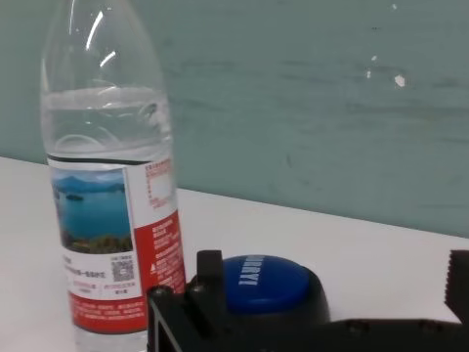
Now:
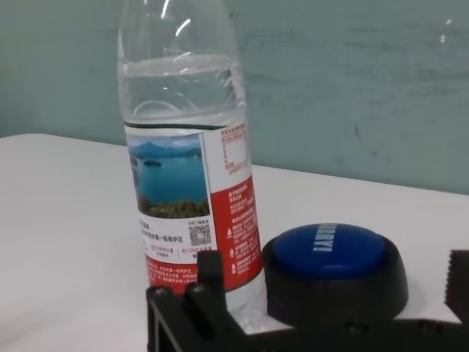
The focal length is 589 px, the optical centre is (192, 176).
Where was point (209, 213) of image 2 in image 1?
[132, 249]
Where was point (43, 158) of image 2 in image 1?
out of view
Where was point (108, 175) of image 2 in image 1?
[42, 199]
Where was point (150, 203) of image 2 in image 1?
[73, 238]
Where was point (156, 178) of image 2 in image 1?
[79, 212]
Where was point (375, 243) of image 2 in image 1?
[299, 276]
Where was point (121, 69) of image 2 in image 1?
[44, 101]
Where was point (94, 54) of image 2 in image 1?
[30, 73]
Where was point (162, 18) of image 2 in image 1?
[86, 50]
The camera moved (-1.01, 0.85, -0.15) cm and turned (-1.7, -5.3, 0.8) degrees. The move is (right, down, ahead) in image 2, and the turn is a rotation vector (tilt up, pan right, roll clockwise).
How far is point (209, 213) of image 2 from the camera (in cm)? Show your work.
In image 1: (132, 249)
Lens distortion: small
Corrected for the turn = (132, 249) rotated by (1.7, 5.3, -0.8) degrees = (188, 231)
Disparity in x = 188 - 209 = -21 px
Pixels from centre = 188 - 192 = -4 px
Depth = (focal length · move right - pixels from centre · move ahead) / disparity = (589 · (-1.01) - (-4) · (-0.15)) / (-21) = (-594.89 - 0.6) / (-21) = -595.49 / (-21) = 28.4 cm
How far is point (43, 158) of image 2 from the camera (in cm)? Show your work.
In image 1: out of view, so can't triangulate
Depth by eye ≈ 80.3 cm
